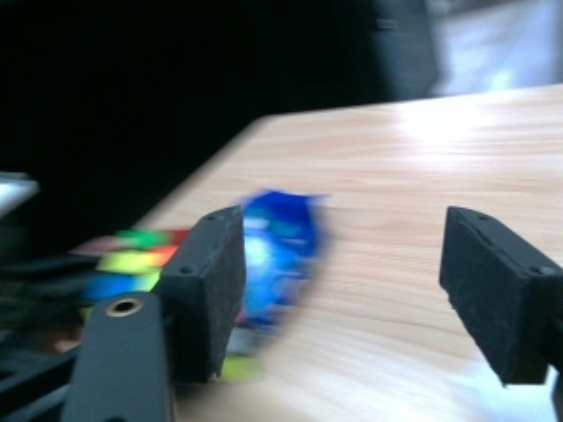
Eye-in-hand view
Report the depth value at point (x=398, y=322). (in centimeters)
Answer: About 26.2 cm.
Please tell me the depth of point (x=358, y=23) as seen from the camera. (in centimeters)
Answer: Close to 132.6 cm.
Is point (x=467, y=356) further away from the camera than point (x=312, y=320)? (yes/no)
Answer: No
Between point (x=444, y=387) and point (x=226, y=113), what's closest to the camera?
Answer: Going with point (x=444, y=387).
